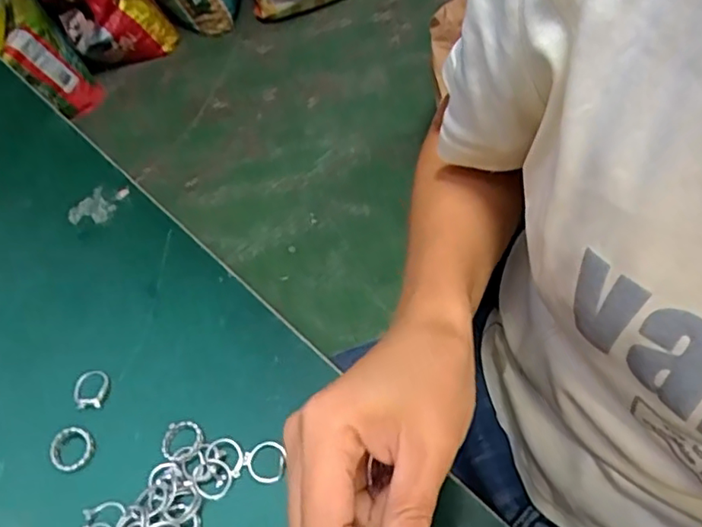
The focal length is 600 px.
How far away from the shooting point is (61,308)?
16.44 inches

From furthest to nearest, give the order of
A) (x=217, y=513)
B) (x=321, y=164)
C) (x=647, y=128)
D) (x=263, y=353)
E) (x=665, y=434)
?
(x=321, y=164) > (x=263, y=353) > (x=217, y=513) > (x=665, y=434) > (x=647, y=128)

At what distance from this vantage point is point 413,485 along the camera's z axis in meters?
0.216

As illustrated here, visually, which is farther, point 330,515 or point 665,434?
point 665,434

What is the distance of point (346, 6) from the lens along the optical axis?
1.742m

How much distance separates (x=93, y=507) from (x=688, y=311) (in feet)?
1.038

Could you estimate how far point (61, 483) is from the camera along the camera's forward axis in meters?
0.349

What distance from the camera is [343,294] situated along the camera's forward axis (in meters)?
1.201

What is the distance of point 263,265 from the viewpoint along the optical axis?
126.8 cm

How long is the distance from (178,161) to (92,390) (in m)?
1.281

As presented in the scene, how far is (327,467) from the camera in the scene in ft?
0.672

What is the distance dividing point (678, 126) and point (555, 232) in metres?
0.073

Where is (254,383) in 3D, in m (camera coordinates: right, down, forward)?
(-0.058, 0.072, 0.366)

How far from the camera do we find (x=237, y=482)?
13.18 inches

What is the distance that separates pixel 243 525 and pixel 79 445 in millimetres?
112

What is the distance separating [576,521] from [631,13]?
317 mm

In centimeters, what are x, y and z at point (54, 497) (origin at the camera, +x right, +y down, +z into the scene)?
(-16.6, 13.1, 34.5)

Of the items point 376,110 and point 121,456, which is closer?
point 121,456

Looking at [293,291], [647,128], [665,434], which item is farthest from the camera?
[293,291]

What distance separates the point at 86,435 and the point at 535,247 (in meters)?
0.277

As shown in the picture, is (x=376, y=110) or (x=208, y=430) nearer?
(x=208, y=430)

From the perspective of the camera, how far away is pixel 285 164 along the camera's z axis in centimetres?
145.4

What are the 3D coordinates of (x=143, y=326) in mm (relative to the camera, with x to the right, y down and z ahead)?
(-135, 41, 399)
